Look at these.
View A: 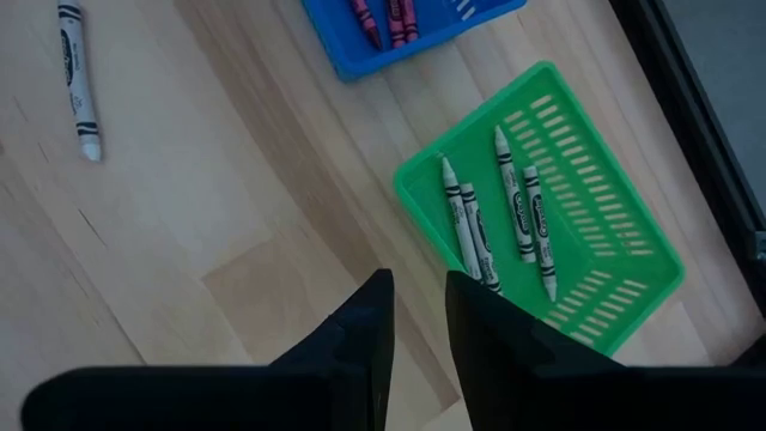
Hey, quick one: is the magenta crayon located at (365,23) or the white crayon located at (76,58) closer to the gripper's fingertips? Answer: the magenta crayon
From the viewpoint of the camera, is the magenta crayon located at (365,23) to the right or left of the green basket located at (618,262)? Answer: left
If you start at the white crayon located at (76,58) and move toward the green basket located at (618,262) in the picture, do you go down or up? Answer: down
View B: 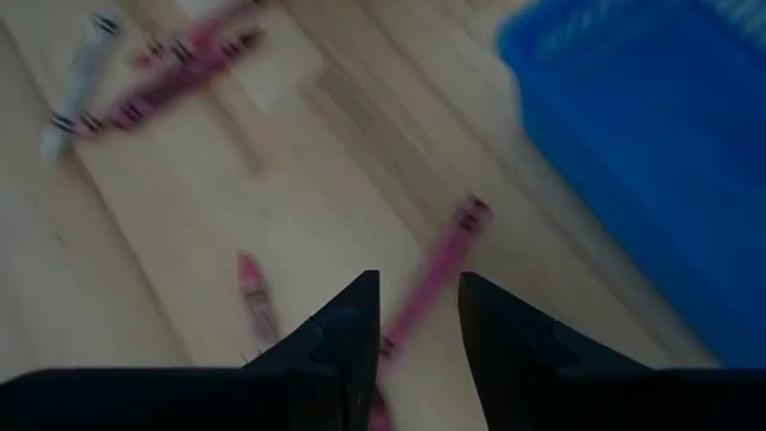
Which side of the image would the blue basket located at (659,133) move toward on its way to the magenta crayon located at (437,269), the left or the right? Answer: left
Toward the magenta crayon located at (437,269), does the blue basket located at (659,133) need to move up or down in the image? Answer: down
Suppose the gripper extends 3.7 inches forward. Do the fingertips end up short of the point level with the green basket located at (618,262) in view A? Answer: yep
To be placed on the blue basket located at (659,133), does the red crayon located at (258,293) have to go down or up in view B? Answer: up
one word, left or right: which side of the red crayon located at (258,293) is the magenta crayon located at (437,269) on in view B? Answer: right
